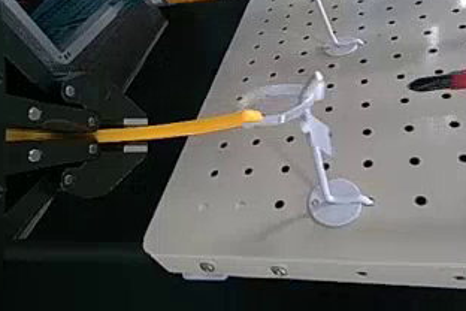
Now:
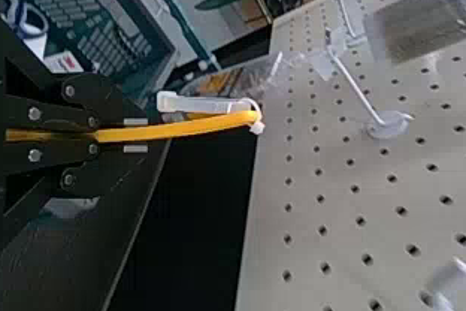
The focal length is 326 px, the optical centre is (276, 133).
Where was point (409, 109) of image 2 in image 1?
[363, 37]
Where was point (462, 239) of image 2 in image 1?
[366, 132]
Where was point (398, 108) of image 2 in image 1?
[354, 35]
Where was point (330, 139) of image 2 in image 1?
[292, 51]
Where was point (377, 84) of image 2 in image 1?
[345, 14]
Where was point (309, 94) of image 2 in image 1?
[285, 15]
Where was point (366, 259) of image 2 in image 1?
[290, 139]
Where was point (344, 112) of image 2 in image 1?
[309, 34]
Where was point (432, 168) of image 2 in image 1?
[365, 82]
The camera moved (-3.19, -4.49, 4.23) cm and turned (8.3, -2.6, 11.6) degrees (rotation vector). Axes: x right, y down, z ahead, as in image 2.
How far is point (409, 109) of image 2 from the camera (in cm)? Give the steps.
Same point in image 1: (363, 37)
Lens distortion: small
Corrected for the turn = (363, 37) rotated by (-8.3, 2.6, -11.6) degrees = (360, 69)
Shift in x = 360 - 409 = -49 px
Pixels from centre = 360 - 276 = 84 px
Depth = (focal length × move right - pixels from centre × move ahead) / shift = (326 × (-3.19) - 84 × 4.23) / (-49) = (-1039.94 - 355.32) / (-49) = -1395.26 / (-49) = 28.5 cm
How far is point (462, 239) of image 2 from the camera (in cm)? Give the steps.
Same point in image 1: (366, 132)
Lens distortion: small
Corrected for the turn = (366, 132) rotated by (-8.3, 2.6, -11.6) degrees = (385, 159)
Shift in y = 159 - 239 = -80 px
Pixels from centre = 159 - 133 = 26 px
Depth = (focal length × move down - pixels from centre × move ahead) / shift = (326 × (-4.49) - 26 × 4.23) / (-80) = (-1463.74 - 109.98) / (-80) = -1573.72 / (-80) = 19.7 cm
